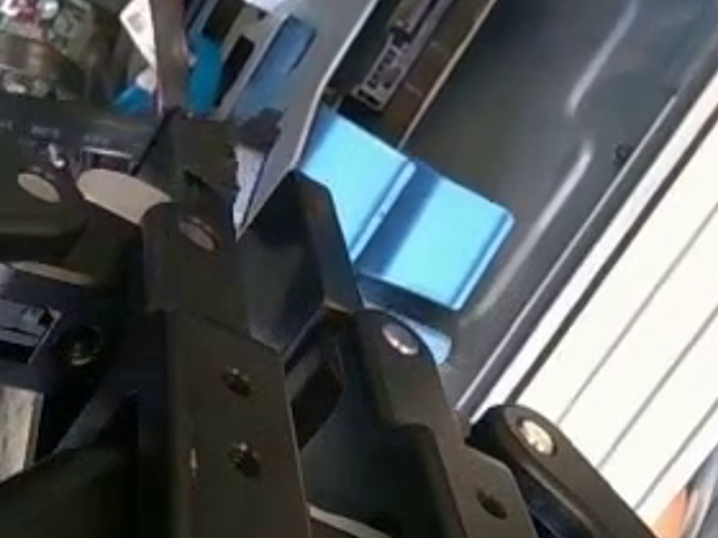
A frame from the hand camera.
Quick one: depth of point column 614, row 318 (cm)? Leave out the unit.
47.6
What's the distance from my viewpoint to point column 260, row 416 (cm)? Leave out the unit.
9.0
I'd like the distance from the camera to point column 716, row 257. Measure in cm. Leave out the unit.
48.4
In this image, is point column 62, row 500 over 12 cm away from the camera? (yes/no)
no
